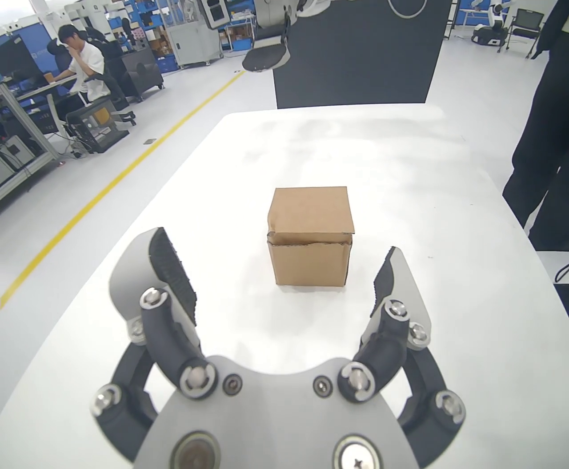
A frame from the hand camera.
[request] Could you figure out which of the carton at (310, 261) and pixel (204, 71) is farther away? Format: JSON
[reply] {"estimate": "pixel (204, 71)"}
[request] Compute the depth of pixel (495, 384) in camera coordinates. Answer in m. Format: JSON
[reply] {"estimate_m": 0.162}
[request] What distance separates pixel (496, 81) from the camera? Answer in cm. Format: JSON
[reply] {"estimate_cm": 244.0}
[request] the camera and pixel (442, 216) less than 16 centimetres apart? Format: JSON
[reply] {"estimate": false}
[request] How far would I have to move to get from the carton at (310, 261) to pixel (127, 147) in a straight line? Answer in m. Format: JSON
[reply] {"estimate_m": 2.923}
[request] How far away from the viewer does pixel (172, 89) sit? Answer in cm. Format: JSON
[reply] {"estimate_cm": 379.3}
